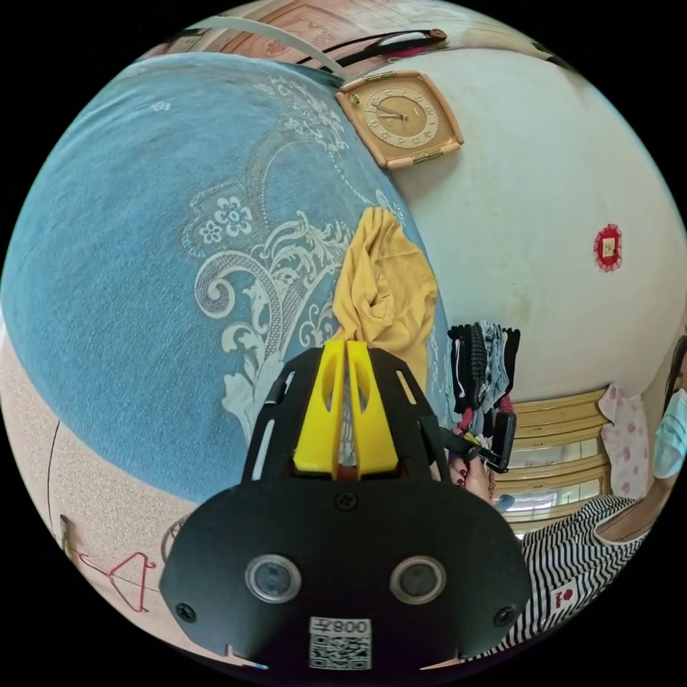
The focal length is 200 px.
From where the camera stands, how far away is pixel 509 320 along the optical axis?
1.26m

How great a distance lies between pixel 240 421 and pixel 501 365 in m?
1.37

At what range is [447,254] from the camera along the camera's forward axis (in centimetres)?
109.2

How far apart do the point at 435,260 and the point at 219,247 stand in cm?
130.2

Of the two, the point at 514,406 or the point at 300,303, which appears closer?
the point at 300,303

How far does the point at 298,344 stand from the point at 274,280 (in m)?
0.08

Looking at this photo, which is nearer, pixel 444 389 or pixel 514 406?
pixel 444 389

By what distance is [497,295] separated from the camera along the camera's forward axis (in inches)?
45.80

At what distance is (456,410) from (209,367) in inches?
59.93

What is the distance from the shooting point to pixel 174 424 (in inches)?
4.66

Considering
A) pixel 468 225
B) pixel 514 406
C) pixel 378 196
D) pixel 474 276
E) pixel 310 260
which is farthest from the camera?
pixel 514 406

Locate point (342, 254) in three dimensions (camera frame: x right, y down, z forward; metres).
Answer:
(-0.006, -0.184, 0.364)

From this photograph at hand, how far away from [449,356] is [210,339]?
4.741 feet

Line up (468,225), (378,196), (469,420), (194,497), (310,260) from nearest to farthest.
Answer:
(194,497) < (310,260) < (378,196) < (468,225) < (469,420)

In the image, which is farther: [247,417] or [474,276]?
[474,276]

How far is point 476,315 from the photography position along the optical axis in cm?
134.1

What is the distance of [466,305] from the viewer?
1.31 m

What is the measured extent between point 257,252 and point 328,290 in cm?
13.4

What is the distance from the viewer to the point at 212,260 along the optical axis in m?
0.16

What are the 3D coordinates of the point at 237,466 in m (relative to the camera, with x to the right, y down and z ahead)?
(-0.104, 0.112, 0.157)

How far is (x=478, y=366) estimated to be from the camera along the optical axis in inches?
43.89

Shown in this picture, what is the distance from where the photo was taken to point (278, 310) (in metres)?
0.23

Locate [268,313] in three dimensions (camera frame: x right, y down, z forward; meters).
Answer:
(-0.087, -0.041, 0.213)
